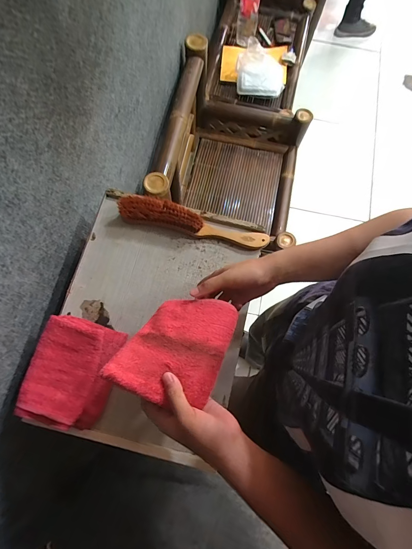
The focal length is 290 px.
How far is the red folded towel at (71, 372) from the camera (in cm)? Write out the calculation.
Opposite edges: (89, 321), (52, 425)
Physical span ≈ 16.5 cm
Span in the image = sqrt((89 - 52)^2 + (425 - 321)^2) = 110 px
Distance from the camera = focal length * physical span / span in the image = 290 * 16.5 / 110 = 43.5 cm
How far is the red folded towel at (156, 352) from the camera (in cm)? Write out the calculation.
Opposite edges: (208, 299), (159, 406)
Physical span ≈ 14.6 cm
Span in the image = sqrt((208 - 159)^2 + (406 - 299)^2) = 118 px
Distance from the camera = focal length * physical span / span in the image = 290 * 14.6 / 118 = 35.9 cm
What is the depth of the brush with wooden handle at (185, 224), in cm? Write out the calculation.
Opposite edges: (117, 204), (270, 239)
Physical span ≈ 27.0 cm
Span in the image = sqrt((270 - 117)^2 + (239 - 204)^2) = 157 px
Distance from the camera = focal length * physical span / span in the image = 290 * 27.0 / 157 = 49.9 cm
